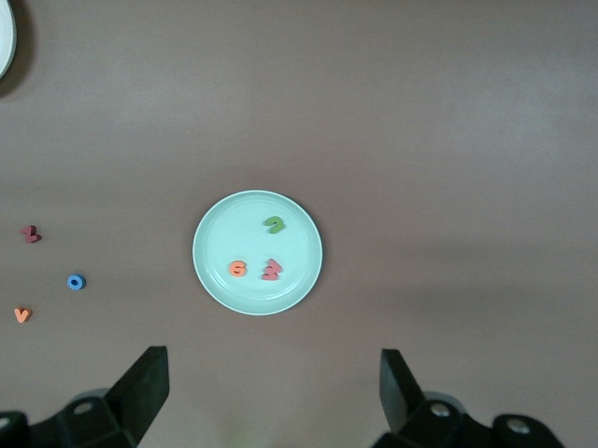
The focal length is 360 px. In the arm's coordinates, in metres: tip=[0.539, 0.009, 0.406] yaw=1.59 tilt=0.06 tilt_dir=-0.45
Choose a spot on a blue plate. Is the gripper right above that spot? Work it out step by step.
Blue plate: pixel (234, 232)
Going straight down, the gripper lands at: (298, 220)
Gap right in the image ≈ -0.101 m
Gap up in the image ≈ -0.019 m
Image right, in the arm's axes = (cos(yaw), sin(yaw)) = (cos(1.59), sin(1.59)) = (-0.019, 1.000)
Image up, in the arm's axes = (-sin(yaw), cos(yaw)) = (-1.000, -0.019)
Move = gap right × image right + gap up × image up = -0.101 × (-0.019, 1.000) + (-0.019) × (-1.000, -0.019) = (0.021, -0.101) m
New position = tip + move = (0.539, 0.009) + (0.021, -0.101) = (0.560, -0.092) m
Distance to move = √(0.021² + (-0.101)²) = 0.103 m
Lined up (within 0.02 m)? 0.103 ≥ 0.02, so no
